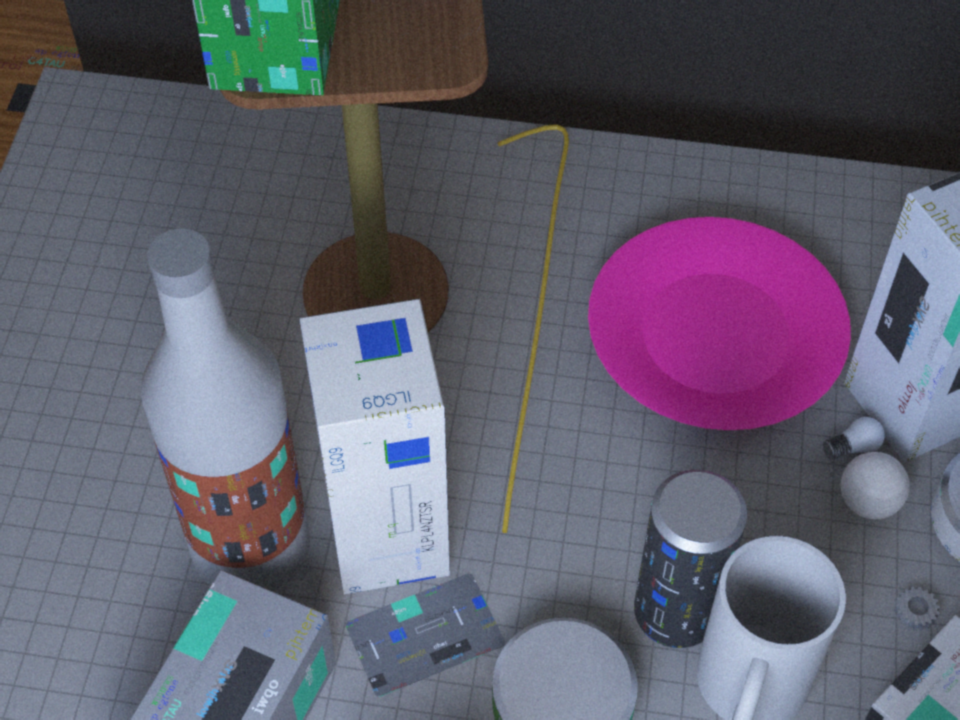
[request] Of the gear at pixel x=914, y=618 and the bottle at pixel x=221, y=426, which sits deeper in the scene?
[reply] gear
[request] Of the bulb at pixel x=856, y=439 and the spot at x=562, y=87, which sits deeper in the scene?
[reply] spot at x=562, y=87
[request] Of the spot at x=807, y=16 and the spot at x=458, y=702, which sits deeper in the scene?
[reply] spot at x=807, y=16
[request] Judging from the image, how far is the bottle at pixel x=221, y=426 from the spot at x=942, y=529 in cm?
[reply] 46.6
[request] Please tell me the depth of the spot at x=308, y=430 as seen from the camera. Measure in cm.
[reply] 108.9
